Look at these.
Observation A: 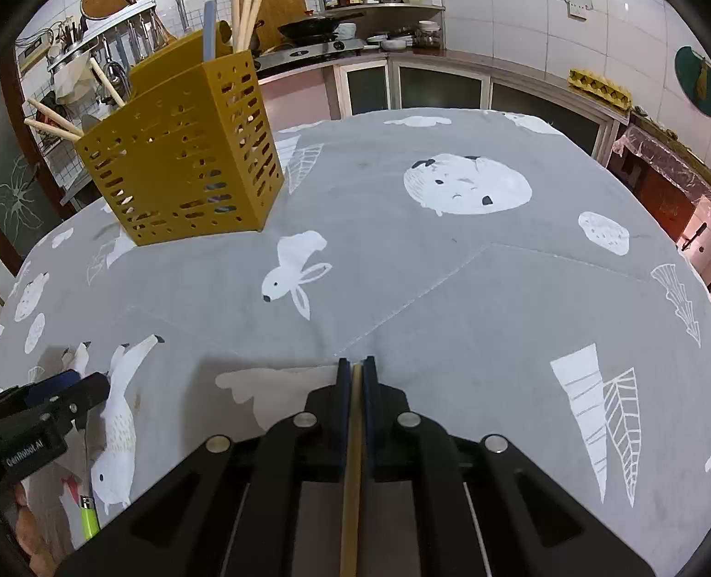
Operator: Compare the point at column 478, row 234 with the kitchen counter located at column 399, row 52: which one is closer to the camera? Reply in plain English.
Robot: In the comparison between the point at column 478, row 234 and the kitchen counter located at column 399, row 52, the closer to the camera is the point at column 478, row 234.
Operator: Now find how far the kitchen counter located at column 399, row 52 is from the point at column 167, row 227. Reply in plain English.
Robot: The kitchen counter located at column 399, row 52 lies at a distance from the point at column 167, row 227 of about 136.8 cm.
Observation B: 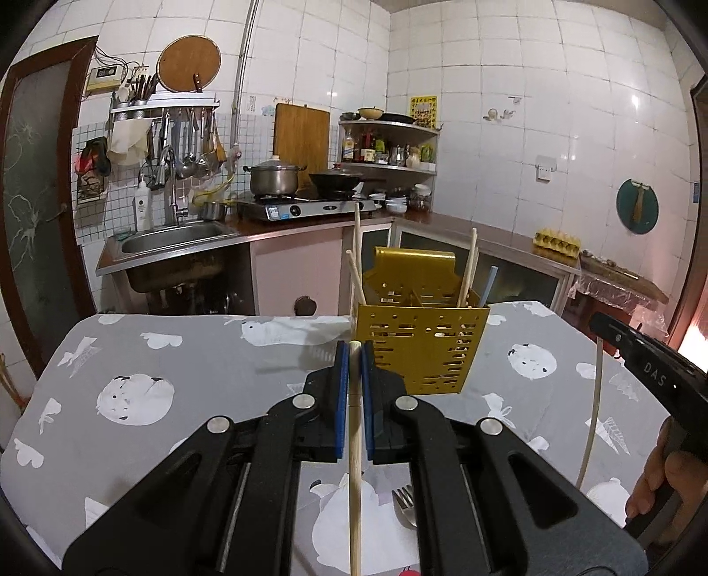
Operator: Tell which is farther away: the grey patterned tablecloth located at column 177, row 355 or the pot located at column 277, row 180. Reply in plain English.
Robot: Between the grey patterned tablecloth located at column 177, row 355 and the pot located at column 277, row 180, the object deeper in the scene is the pot.
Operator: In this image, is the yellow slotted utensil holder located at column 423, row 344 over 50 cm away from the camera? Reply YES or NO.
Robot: NO
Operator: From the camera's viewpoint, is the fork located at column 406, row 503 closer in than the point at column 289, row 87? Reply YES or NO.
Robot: YES
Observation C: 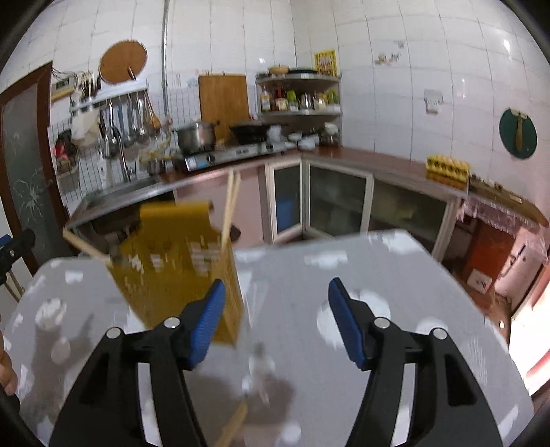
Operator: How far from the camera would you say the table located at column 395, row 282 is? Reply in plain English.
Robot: In this image, the depth of the table located at column 395, row 282 is roughly 31.8 cm.
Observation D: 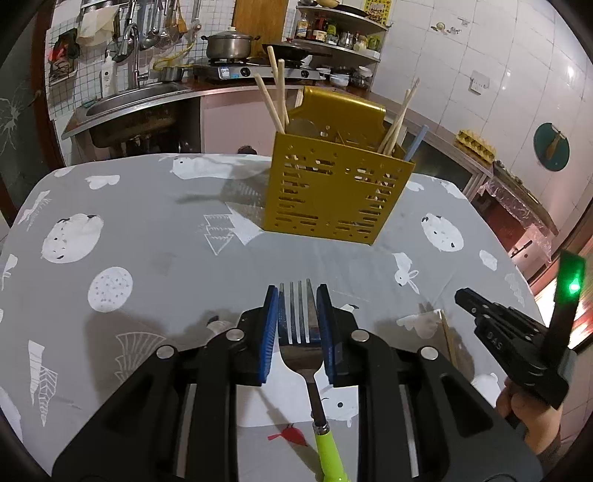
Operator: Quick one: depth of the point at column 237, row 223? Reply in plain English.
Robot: The range from the camera to the point at column 237, row 223 is 28.0 cm.
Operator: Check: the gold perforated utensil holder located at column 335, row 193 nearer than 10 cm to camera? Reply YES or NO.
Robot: NO
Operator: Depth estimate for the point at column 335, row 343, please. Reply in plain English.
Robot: In this image, the depth of the point at column 335, row 343 is roughly 7.4 cm.
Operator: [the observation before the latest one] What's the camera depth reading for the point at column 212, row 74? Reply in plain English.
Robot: Looking through the camera, the point at column 212, row 74 is about 131.5 cm away.
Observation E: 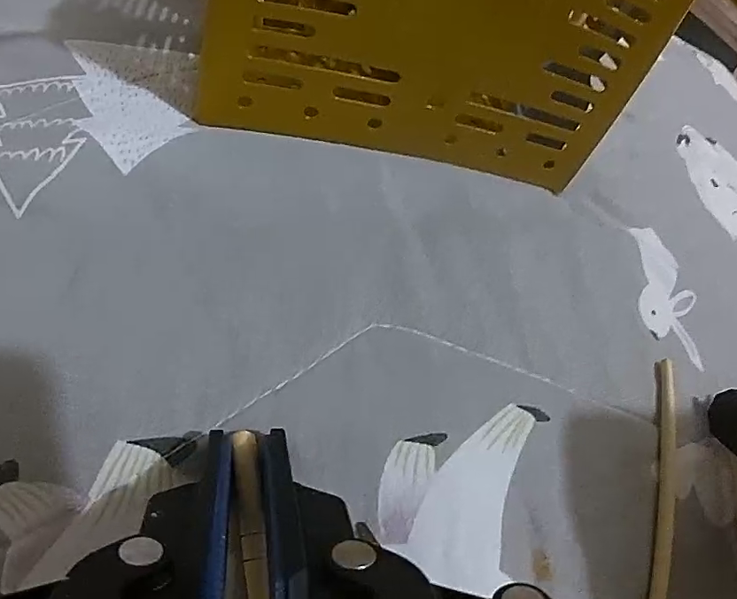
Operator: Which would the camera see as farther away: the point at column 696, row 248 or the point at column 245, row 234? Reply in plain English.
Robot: Given the point at column 696, row 248 and the point at column 245, row 234, the farther one from the lens is the point at column 696, row 248.
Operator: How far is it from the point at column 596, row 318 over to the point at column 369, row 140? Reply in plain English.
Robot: The point at column 369, row 140 lies at a distance from the point at column 596, row 318 of about 10.1 cm.
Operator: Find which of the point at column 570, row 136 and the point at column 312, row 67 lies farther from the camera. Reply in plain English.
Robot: For the point at column 570, row 136 versus the point at column 312, row 67, the deeper object is the point at column 570, row 136.
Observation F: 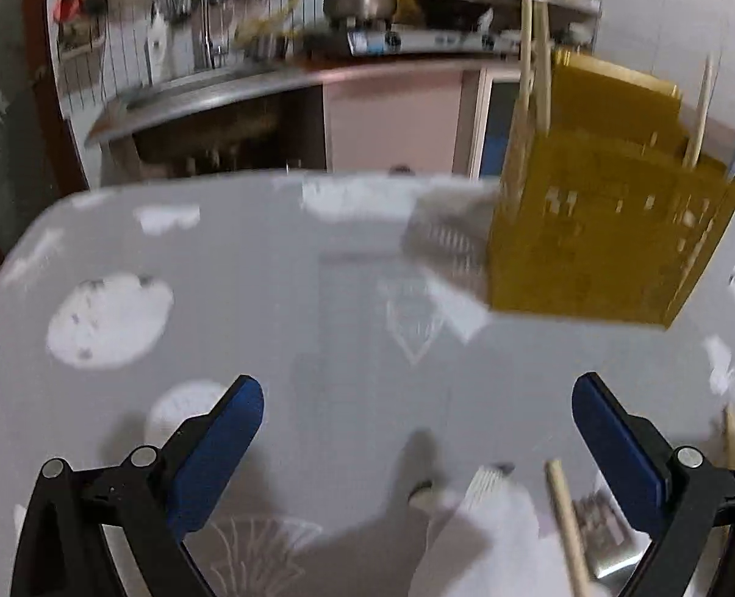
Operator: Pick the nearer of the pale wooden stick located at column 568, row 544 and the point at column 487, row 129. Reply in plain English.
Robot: Comparing the pale wooden stick located at column 568, row 544 with the point at column 487, row 129, the nearer to the camera is the pale wooden stick located at column 568, row 544.
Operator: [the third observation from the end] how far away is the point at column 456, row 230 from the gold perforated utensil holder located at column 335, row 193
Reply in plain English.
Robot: A string stretched from the gold perforated utensil holder located at column 335, row 193 to the point at column 456, row 230 would measure 30.3 cm.
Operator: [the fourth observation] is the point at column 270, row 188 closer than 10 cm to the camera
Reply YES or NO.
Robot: NO
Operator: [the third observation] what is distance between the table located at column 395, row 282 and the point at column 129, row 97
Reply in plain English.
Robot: The direct distance between the table located at column 395, row 282 and the point at column 129, row 97 works out to 165.7 cm.
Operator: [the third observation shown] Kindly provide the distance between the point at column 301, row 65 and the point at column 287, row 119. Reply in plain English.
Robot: The real-world distance between the point at column 301, row 65 and the point at column 287, row 119 is approximately 65.5 cm.
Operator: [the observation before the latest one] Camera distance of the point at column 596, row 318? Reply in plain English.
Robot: From the lens, the point at column 596, row 318 is about 18.3 cm away.
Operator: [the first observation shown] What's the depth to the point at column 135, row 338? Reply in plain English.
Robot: The camera sees the point at column 135, row 338 at a depth of 14.8 cm.
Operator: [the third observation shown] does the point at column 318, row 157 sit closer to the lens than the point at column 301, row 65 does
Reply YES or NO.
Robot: YES
